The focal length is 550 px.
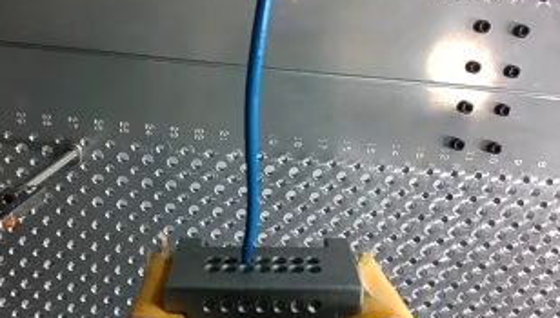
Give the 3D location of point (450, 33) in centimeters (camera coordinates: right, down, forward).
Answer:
(12.8, -9.4, 42.9)

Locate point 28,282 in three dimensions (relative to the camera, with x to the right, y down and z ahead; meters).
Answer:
(-0.220, 0.108, 0.465)

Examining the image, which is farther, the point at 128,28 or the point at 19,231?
the point at 19,231

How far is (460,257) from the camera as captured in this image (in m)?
0.475

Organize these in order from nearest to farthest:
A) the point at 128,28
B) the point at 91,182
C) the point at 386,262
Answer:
the point at 128,28 → the point at 91,182 → the point at 386,262

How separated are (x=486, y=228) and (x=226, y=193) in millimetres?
221

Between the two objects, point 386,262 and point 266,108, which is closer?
point 266,108

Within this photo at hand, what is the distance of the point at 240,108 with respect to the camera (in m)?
0.434

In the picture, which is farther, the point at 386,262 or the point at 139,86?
the point at 386,262

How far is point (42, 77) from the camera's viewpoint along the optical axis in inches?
16.55

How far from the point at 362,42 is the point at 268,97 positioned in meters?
0.082

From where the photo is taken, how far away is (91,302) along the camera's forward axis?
0.468 m

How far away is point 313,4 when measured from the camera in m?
0.418

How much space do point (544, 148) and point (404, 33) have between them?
149mm

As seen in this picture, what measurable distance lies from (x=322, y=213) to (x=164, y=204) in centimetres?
13.3

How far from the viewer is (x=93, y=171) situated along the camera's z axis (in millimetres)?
440

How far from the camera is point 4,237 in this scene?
0.450m

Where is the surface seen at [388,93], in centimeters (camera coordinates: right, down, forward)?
(8.4, -5.1, 43.7)

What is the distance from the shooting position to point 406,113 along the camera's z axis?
1.450 ft

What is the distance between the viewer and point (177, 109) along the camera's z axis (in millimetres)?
432

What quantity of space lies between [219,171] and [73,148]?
0.385 feet

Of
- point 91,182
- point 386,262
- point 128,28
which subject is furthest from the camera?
point 386,262

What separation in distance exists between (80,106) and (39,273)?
0.508 feet
